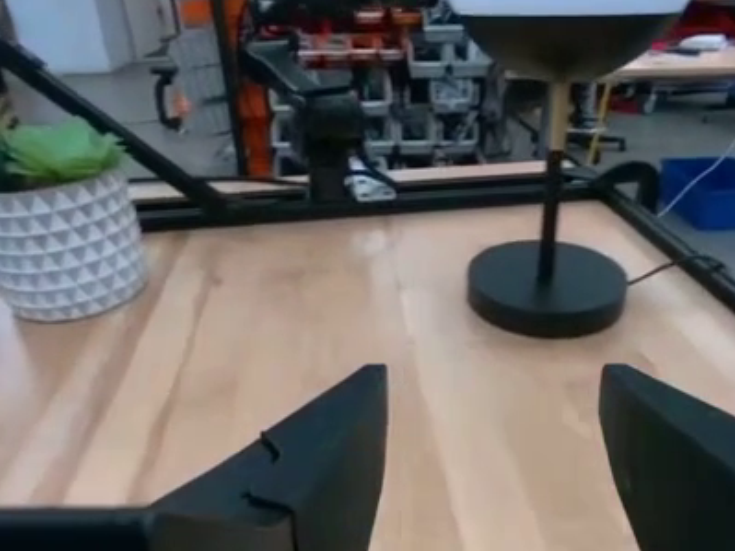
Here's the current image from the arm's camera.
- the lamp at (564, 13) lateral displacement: Right by 2.9 inches.
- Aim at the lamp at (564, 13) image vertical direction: Up.
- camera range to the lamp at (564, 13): 15.4 inches.
